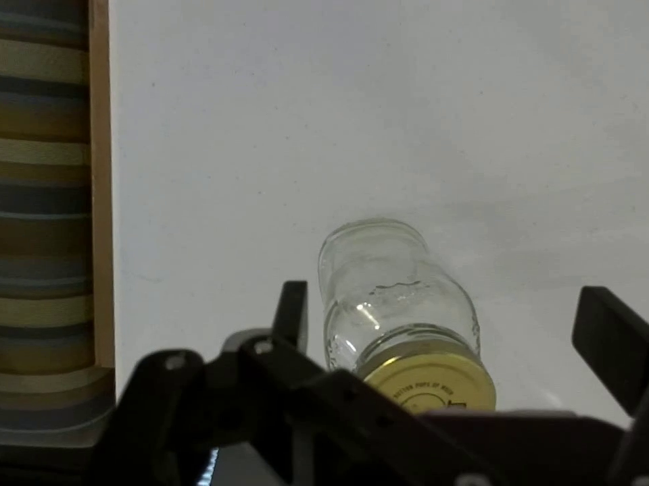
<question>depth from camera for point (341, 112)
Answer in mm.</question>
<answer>Approximately 345 millimeters</answer>
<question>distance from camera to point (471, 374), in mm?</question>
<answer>Approximately 210 millimeters</answer>
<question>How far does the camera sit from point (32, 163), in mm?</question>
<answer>Approximately 397 millimeters</answer>
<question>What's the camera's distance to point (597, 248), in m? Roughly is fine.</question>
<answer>Approximately 0.38 meters</answer>
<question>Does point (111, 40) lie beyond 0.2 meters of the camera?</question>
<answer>Yes</answer>
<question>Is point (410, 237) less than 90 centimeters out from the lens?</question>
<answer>Yes</answer>
